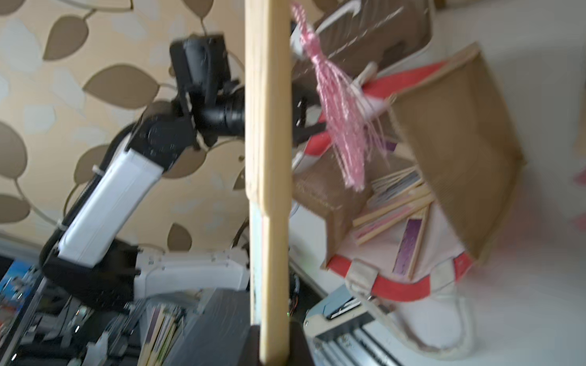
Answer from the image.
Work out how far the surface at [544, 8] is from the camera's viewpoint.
About 523 millimeters.

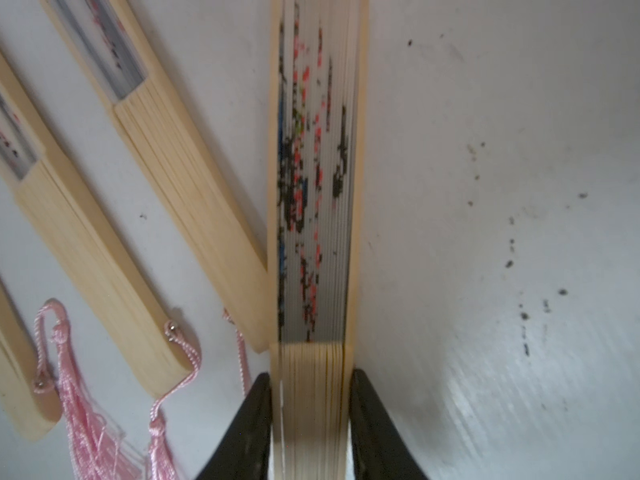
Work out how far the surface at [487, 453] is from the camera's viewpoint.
About 93 millimeters.

